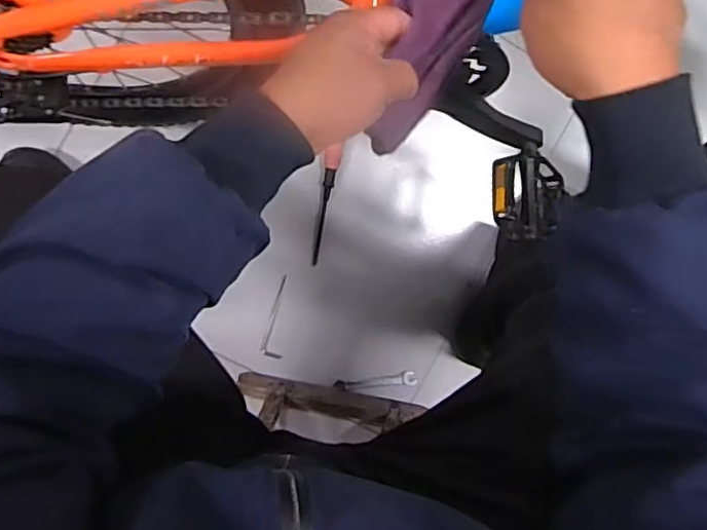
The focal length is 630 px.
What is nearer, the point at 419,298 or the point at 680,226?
the point at 680,226

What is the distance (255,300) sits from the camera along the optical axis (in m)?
0.895

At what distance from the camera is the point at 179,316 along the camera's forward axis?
1.252 ft

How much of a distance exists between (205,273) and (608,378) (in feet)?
0.806

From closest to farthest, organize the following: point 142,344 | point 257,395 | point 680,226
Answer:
point 680,226
point 142,344
point 257,395

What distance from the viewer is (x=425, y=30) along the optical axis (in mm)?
447

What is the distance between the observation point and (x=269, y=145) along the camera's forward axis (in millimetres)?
395

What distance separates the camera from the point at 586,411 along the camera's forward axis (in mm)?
388

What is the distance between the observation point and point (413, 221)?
3.030 ft

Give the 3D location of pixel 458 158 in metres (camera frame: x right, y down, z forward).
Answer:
(0.177, -0.179, 1.046)

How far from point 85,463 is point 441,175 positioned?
32.15 inches

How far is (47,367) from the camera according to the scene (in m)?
0.311

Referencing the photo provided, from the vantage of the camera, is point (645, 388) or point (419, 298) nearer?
point (645, 388)

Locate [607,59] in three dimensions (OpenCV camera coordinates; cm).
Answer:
(13.6, -11.0, 32.8)

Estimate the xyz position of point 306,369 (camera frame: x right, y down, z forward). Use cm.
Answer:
(-6.7, 15.0, 91.1)

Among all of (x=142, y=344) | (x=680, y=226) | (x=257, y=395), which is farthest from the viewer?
(x=257, y=395)

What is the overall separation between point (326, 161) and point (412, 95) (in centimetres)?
43.6

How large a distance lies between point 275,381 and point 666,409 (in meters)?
0.635

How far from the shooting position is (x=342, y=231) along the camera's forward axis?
0.906 m

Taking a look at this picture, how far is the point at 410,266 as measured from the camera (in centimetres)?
93.1

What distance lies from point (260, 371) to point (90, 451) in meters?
0.563

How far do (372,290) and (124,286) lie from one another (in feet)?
2.013

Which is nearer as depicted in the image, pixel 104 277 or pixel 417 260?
pixel 104 277
